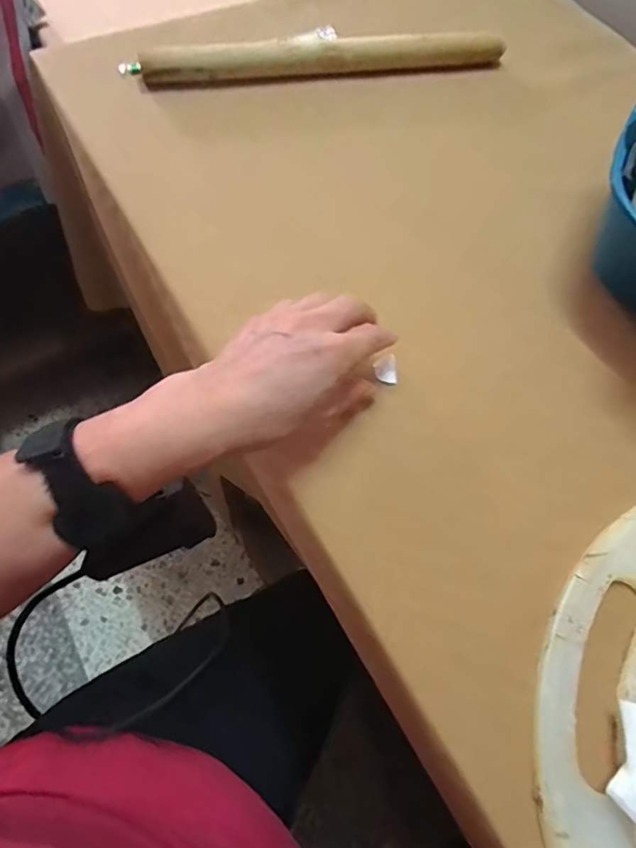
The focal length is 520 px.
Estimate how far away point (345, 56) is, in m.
0.49
